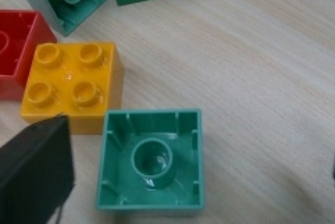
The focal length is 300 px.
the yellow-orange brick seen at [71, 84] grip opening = 1.4 in
